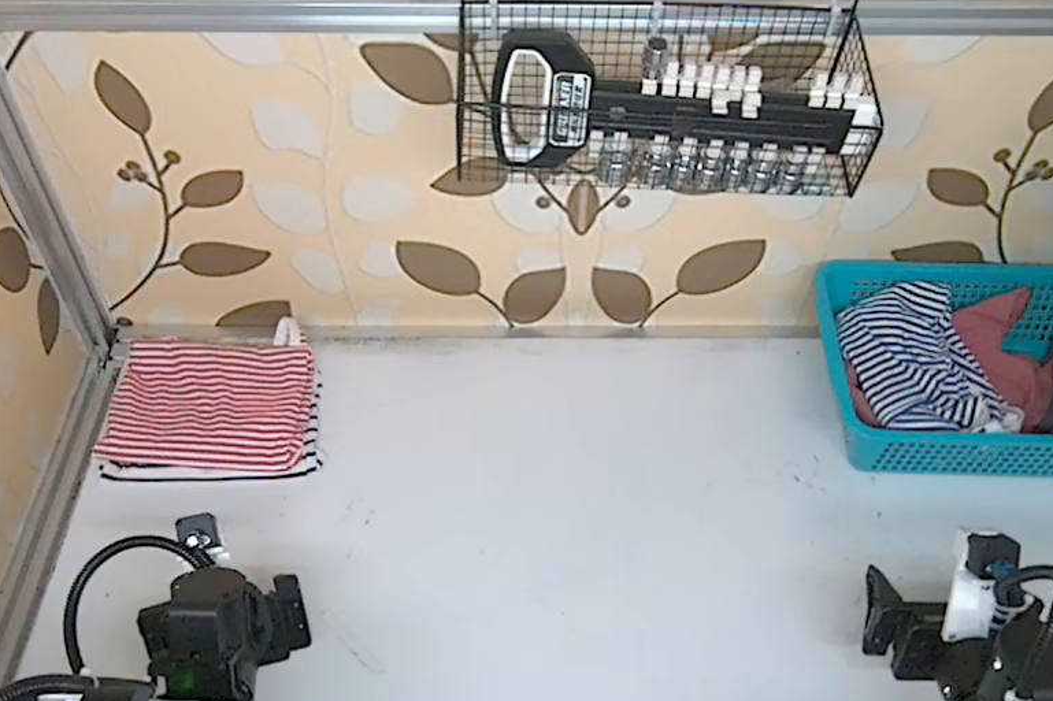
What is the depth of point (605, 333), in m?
1.25
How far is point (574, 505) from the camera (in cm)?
106.7
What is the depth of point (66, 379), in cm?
124.5
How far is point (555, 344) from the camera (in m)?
1.24
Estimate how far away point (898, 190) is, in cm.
110.2
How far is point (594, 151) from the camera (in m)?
0.89
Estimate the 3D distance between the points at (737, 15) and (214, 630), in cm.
69.8
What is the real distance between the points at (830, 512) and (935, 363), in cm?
20.5
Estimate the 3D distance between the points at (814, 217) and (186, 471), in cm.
74.8
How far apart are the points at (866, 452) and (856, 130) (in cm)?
36.4
